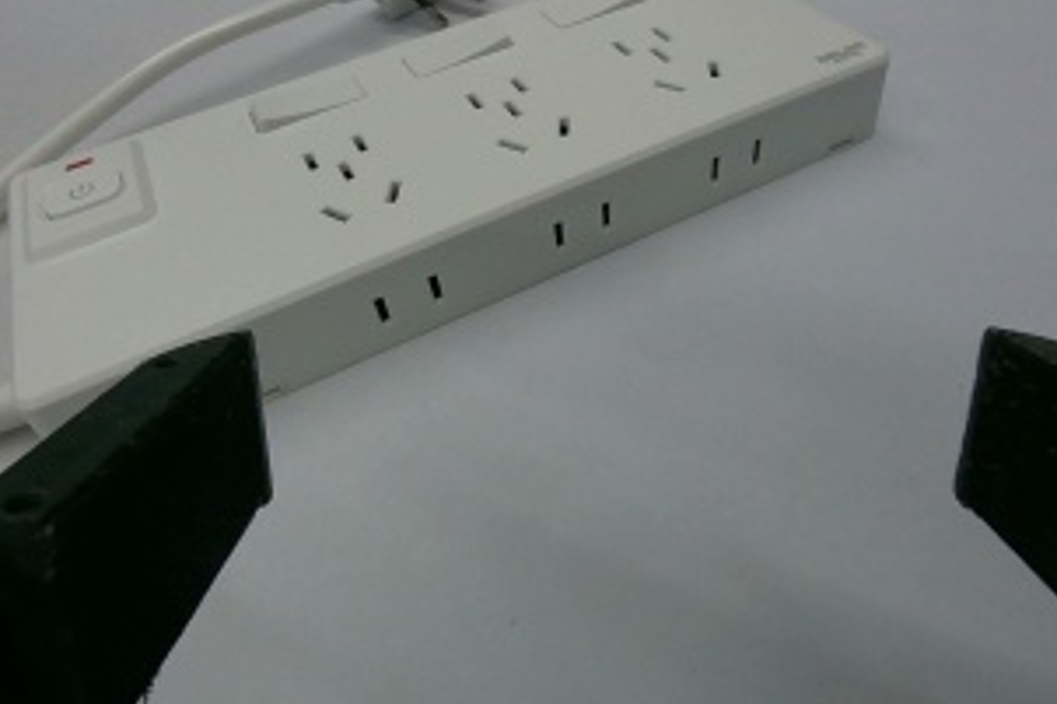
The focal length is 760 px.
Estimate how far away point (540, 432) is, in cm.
15.4
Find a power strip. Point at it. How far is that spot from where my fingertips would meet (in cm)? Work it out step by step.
Where the fingertips would meet: at (604, 352), depth ≈ 11.2 cm
Power strip: at (351, 204), depth ≈ 17.0 cm
Forward = object depth - fingertip depth = 17.0 - 11.2 = 5.8 cm
Right of the fingertips ≈ -5.2 cm
Down from the fingertips ≈ -3.0 cm
Distance = sqrt(forward^2 + right^2 + down^2) = sqrt(5.8^2 + (-5.2)^2 + (-3.0)^2) = 8.3 cm
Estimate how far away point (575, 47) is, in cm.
20.8
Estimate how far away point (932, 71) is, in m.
0.227
